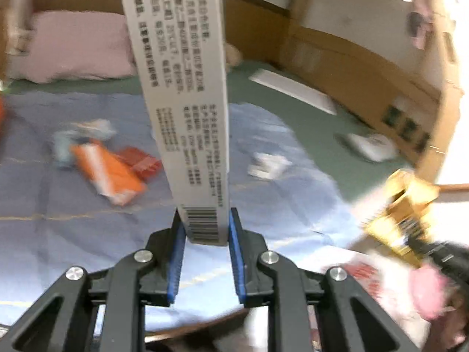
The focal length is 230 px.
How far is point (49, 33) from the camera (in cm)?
67.6
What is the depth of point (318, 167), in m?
0.627
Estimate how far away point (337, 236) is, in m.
0.418
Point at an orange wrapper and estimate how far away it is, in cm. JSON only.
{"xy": [108, 172], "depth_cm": 39.5}
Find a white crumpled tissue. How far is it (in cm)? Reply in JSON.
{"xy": [268, 166], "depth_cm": 52.7}
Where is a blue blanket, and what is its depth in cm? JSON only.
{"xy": [30, 216], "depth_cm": 29.8}
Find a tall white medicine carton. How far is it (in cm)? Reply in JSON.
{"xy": [174, 76], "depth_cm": 5.9}
